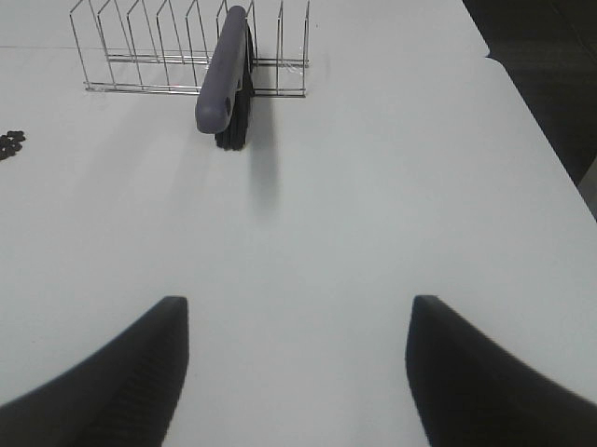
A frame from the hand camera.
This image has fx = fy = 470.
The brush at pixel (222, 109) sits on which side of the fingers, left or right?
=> left
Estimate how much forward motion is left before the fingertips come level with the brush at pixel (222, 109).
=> approximately 29.1 cm
